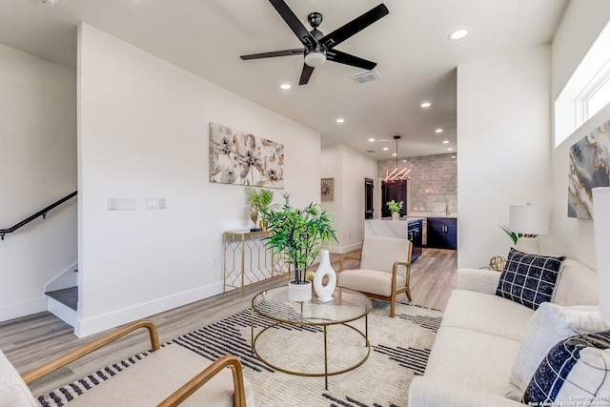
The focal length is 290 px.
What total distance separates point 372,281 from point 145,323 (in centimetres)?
218

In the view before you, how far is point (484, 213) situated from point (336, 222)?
4.02 m

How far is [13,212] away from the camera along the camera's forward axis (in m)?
2.93

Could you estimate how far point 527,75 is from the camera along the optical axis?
2934 millimetres

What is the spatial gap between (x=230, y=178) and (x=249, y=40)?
5.64 feet

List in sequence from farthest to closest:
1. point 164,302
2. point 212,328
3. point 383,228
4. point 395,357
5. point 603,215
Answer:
point 383,228, point 164,302, point 212,328, point 395,357, point 603,215

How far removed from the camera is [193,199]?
3.48 metres

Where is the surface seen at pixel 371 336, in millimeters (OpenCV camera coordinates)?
(565, 1139, 2465)

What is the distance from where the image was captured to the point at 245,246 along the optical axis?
13.6 feet

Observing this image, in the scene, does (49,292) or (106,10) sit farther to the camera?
(49,292)

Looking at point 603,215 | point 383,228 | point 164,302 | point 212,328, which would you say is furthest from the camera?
point 383,228

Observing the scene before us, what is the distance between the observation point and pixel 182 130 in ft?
11.0

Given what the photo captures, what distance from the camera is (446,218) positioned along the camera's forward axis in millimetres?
7672

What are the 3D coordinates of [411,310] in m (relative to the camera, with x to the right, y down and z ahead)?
(1.14, 1.14, 3.09)

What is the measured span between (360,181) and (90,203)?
6527 mm

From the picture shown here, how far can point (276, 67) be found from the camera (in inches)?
129

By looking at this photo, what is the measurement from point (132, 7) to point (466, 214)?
372cm

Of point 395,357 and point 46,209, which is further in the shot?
point 46,209

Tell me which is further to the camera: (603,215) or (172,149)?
(172,149)

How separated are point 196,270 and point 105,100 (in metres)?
2.03

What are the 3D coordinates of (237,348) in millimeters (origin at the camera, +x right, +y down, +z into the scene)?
(-530, 1143, 2279)

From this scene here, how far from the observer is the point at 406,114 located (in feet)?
16.1

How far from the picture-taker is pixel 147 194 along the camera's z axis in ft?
9.96
